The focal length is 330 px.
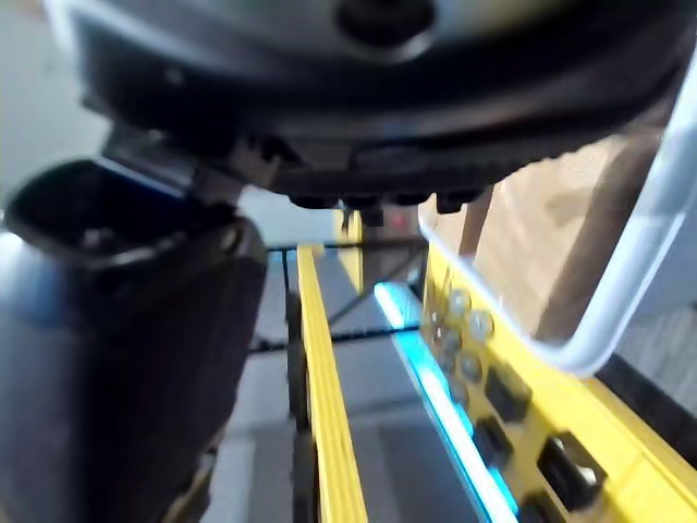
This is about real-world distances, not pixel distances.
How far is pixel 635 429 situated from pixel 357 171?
2.543 ft

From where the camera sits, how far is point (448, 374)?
117.0 cm

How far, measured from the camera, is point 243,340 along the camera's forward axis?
68 millimetres

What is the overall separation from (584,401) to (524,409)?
0.20 metres

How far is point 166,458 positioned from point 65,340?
29 mm

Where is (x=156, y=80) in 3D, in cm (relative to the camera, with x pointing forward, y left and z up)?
(4.4, 2.8, 2.6)

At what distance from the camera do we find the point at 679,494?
1.642 feet

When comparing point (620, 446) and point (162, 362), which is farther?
point (620, 446)

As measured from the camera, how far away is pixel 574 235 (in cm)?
25.1

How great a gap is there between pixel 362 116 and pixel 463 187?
0.03m

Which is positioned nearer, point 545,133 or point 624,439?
point 545,133

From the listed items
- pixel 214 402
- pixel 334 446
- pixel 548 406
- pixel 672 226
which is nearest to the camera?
pixel 214 402

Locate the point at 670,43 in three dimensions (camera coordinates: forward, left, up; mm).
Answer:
(43, -43, 32)

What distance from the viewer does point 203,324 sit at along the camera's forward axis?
0.189 feet

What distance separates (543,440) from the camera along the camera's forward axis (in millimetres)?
784

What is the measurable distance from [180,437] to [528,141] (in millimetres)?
80

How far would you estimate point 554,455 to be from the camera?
2.302ft

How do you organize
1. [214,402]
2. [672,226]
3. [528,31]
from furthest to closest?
[672,226] → [214,402] → [528,31]

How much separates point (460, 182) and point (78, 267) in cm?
6.4

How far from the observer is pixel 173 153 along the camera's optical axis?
5.4 centimetres

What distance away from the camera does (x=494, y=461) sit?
0.92 meters

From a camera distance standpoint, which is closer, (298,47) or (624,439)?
(298,47)

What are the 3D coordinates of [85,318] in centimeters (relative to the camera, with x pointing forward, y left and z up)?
(4.3, 3.6, -0.7)
